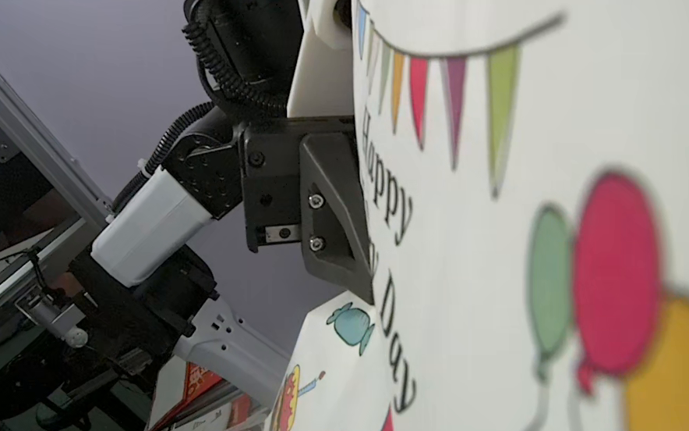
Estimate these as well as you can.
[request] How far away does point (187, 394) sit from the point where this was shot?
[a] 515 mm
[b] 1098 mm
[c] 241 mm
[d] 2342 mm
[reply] [b] 1098 mm
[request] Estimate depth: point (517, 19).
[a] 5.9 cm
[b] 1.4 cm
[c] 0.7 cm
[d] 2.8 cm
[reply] [a] 5.9 cm
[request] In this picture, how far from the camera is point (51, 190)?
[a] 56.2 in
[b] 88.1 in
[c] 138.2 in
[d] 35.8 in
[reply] [d] 35.8 in
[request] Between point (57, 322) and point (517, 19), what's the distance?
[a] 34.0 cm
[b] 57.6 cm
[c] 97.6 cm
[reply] [c] 97.6 cm
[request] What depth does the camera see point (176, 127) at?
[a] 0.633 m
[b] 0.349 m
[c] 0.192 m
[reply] [b] 0.349 m
